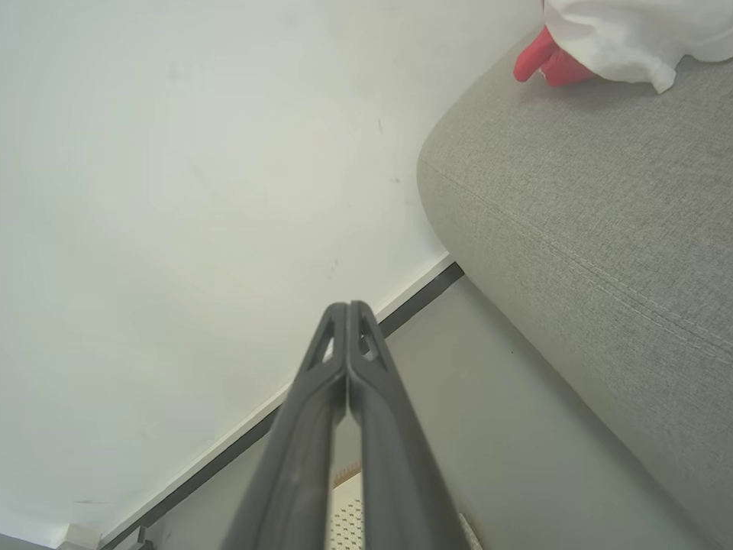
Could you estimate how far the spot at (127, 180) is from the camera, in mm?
I'd estimate 524 mm.

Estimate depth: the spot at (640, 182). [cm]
Looks like 21.5 cm.

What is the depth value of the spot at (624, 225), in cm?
The depth is 21.4 cm.

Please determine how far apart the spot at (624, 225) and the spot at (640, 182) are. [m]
0.028 m or so.

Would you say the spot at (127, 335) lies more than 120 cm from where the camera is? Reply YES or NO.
NO.

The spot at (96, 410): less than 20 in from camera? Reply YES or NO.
NO.

